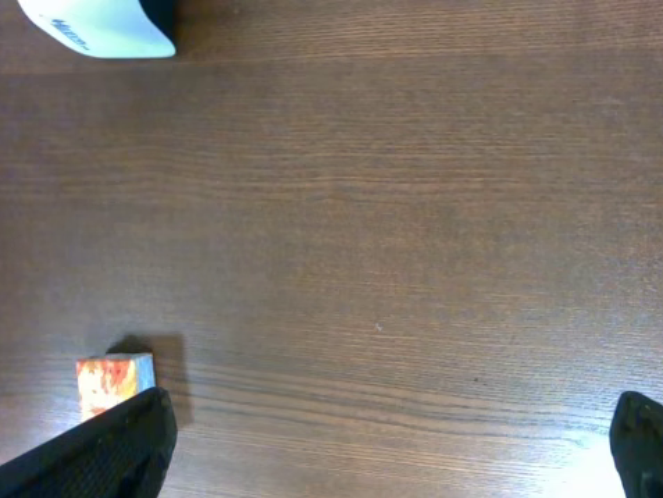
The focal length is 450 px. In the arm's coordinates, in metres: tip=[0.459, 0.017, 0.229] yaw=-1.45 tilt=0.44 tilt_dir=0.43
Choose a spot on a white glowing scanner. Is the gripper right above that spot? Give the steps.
White glowing scanner: at (106, 28)
Going straight down, the gripper lands at: (437, 293)
Error right in the image ≈ -0.230 m
Error up in the image ≈ 0.184 m
Image right, in the arm's axes = (cos(yaw), sin(yaw)) = (cos(-1.45), sin(-1.45)) = (0.121, -0.993)
Image up, in the arm's axes = (-sin(yaw), cos(yaw)) = (0.993, 0.121)
Move = error right × image right + error up × image up = -0.230 × (0.121, -0.993) + 0.184 × (0.993, 0.121) = (0.155, 0.251) m
Goal = tip + move = (0.459, 0.017) + (0.155, 0.251) = (0.614, 0.268) m
Length of the move = √(0.155² + 0.251²) = 0.295 m
Lined up (within 0.02 m)? 0.295 ≥ 0.02, so no
